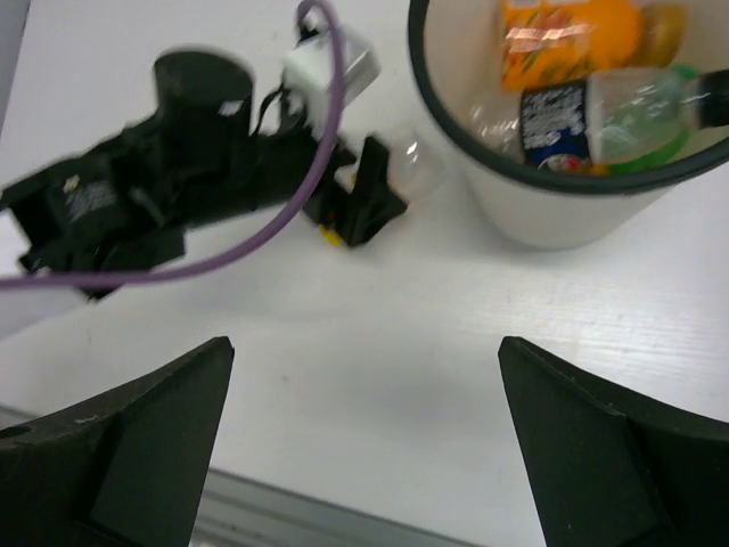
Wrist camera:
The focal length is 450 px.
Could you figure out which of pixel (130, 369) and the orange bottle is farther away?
pixel (130, 369)

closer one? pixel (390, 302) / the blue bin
Not in frame

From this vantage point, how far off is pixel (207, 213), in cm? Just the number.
30.8

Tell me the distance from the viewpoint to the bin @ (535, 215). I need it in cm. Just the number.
31.6

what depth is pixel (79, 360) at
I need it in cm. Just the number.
59.3

